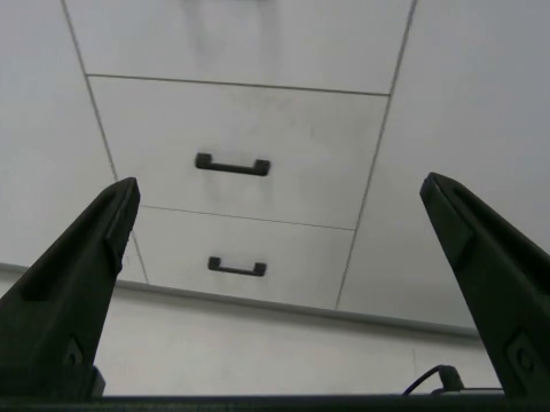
Can you tell how far point 211,30 is from the camera? (Unit: inches) Roughly is fine. Format: JSON -> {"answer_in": 16}
Could you estimate how far point 415,361 is from the camera? (Unit: inches) Roughly is fine. Format: JSON -> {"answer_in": 29}
please estimate depth for point 158,165
(Unit: inches) Roughly is fine. Format: JSON -> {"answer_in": 21}
How far does the camera sit from point 419,119? (Unit: inches) Roughly is fine. Format: JSON -> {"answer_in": 17}
